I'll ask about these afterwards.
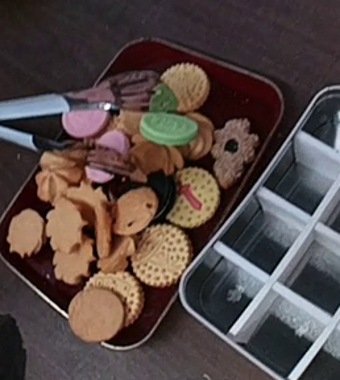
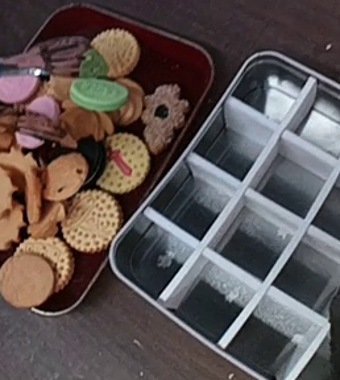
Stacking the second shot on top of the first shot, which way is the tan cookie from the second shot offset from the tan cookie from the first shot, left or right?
Left.
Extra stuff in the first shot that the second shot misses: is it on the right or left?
Left.
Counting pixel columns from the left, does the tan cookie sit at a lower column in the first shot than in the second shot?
No.
